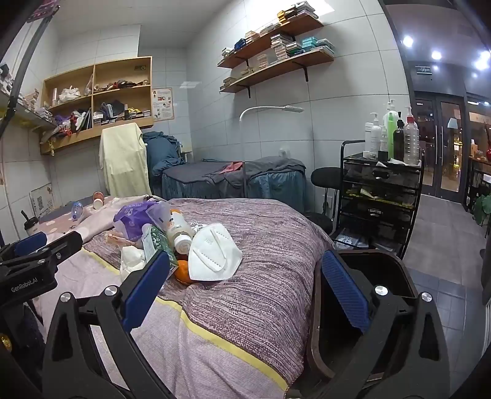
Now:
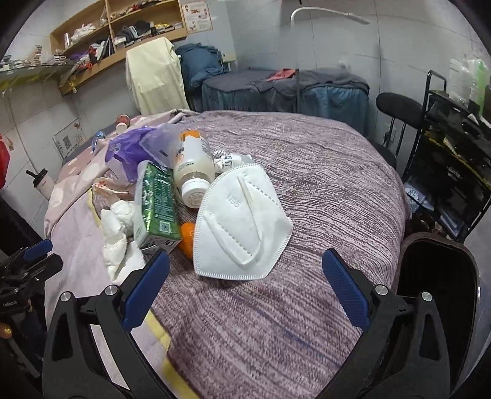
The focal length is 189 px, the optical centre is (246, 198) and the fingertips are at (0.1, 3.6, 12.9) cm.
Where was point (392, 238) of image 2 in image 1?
[303, 251]
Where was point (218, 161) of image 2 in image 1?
[194, 228]
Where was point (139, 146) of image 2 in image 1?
[145, 213]
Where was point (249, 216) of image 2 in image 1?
[218, 248]
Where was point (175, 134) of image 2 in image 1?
[168, 209]
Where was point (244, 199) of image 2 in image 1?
[214, 240]
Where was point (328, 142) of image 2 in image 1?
[262, 212]
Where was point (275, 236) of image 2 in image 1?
[233, 257]
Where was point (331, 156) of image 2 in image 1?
[263, 219]
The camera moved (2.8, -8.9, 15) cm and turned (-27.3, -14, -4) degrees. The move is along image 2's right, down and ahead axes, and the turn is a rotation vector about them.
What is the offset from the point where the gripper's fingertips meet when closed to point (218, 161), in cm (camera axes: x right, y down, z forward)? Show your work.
In image 1: (194, 228)
Lens distortion: small
Without the rotation = (194, 228) rotated by (27.3, 14, 4) degrees = (242, 134)
Parallax in y = 134 − 161 = -27 px
Pixels from centre = 134 − 198 = -64 px
Depth = (focal length × move down − pixels from centre × move ahead) / parallax = (189 × (-8.9) − (-64) × 15) / (-27) = (-1682.1 − (-960)) / (-27) = -722.1 / (-27) = 26.7 cm
Right of the camera ≈ -4.1 cm
Down from the camera ≈ -5.4 cm
Offset = (right, down, depth) − fingertips = (-4.1, -5.4, 26.7) − (0.1, 3.6, 12.9) = (-4.2, -9.0, 13.8) cm
Between the fingers? no
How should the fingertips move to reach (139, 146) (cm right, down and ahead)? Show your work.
In image 1: (145, 213)
Lens distortion: noticeable, but triangulation still works here
Without the rotation = (145, 213) rotated by (27.3, 14, 4) degrees = (196, 116)
Parallax in x = 196 − 139 = 57 px
Pixels from centre = 196 − 246 = -50 px
Depth = (focal length × move right − pixels from centre × move ahead) / parallax = (189 × 2.8 − (-50) × 15) / 57 = (529.2 − (-750)) / 57 = 1279.2 / 57 = 22.4 cm
Right of the camera ≈ -14.8 cm
Down from the camera ≈ -7.2 cm
Offset = (right, down, depth) − fingertips = (-14.8, -7.2, 22.4) − (0.1, 3.6, 12.9) = (-14.9, -10.8, 9.5) cm
Between the fingers? no
